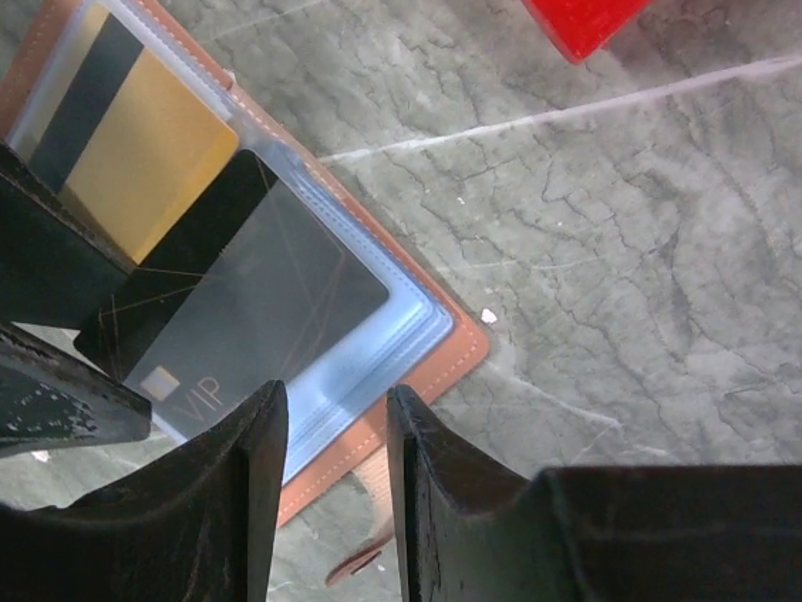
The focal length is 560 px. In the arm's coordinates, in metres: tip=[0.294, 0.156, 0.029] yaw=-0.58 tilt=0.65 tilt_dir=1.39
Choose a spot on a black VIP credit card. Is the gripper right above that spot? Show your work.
Black VIP credit card: at (243, 296)
Spot straight below the gripper: (362, 368)
Error right in the picture ~ -0.035 m
Error up in the picture ~ 0.020 m
Picture right, in the arm's axes = (cos(yaw), sin(yaw)) = (cos(-0.58), sin(-0.58)) = (0.836, -0.548)
Picture up, in the arm's axes = (-sin(yaw), cos(yaw)) = (0.548, 0.836)
Move = error right * picture right + error up * picture up = -0.035 * (0.836, -0.548) + 0.020 * (0.548, 0.836) = (-0.018, 0.036) m
Goal = tip + move = (0.294, 0.156) + (-0.018, 0.036) = (0.276, 0.192) m
Length of the move = sqrt((-0.018)**2 + 0.036**2) = 0.040 m
Lined up (within 0.02 m)? 0.040 >= 0.02, so no
